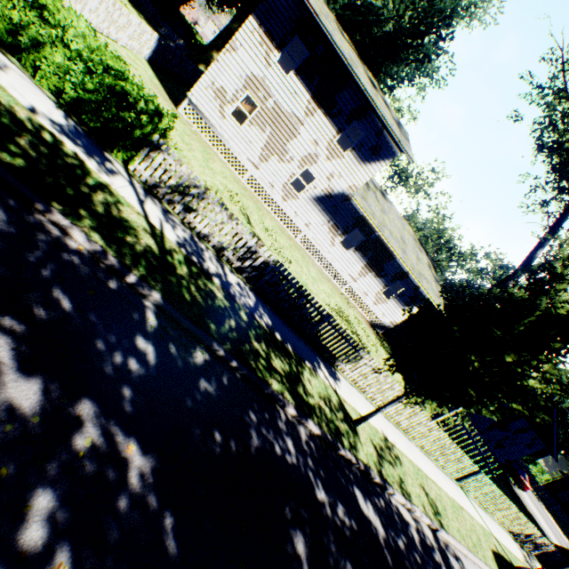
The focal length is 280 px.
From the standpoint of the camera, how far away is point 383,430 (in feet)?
33.5

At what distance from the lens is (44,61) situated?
643 centimetres

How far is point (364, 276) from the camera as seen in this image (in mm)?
20062

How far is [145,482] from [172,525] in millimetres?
595

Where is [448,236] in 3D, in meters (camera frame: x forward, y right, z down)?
(60.16, 34.68, -10.25)

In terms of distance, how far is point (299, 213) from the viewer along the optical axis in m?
18.2

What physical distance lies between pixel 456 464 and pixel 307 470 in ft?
36.2

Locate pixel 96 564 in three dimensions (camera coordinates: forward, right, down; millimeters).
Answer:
(2721, -1798, 2682)

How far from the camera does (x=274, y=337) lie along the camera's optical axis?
8125mm

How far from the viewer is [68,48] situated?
715cm

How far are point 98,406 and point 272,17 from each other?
18.2 m

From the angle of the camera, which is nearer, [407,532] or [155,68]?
[407,532]

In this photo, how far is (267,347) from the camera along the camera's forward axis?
7.49 meters

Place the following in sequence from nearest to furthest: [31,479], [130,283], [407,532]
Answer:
[31,479] < [130,283] < [407,532]

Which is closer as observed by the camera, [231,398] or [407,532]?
[231,398]

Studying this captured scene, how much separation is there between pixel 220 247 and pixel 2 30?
6657mm

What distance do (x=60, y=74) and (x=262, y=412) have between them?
9.05m

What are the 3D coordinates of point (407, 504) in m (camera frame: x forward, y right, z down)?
(8.17, 3.54, 6.32)

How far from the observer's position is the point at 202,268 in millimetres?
7395

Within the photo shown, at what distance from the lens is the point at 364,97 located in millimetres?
15148

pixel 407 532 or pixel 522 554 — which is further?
pixel 522 554

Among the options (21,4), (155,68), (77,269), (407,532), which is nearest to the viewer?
(77,269)

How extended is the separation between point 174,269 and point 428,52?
28.6m
